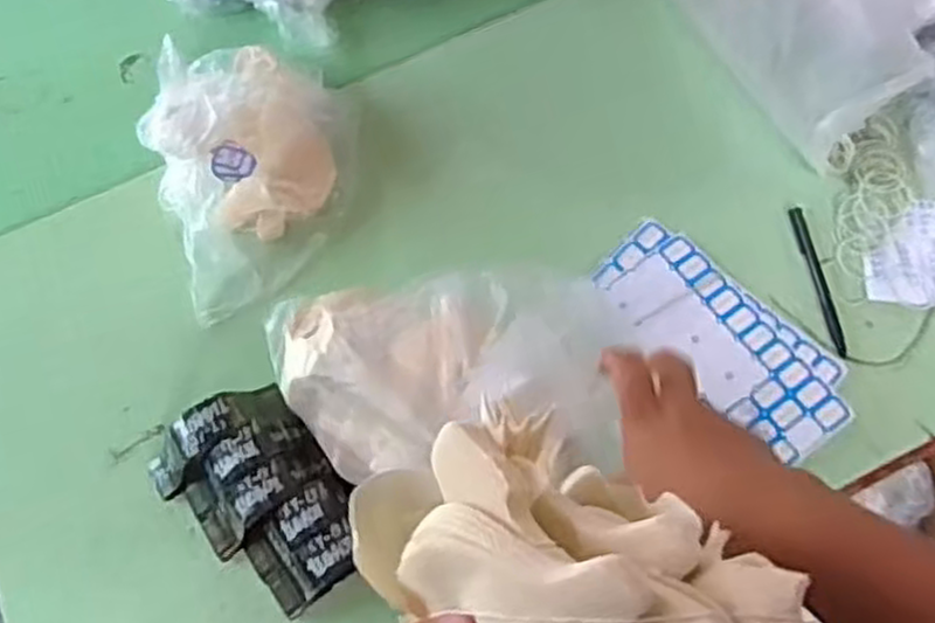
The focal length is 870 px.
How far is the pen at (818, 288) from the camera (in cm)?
75.2
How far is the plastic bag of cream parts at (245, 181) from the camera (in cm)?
77.5
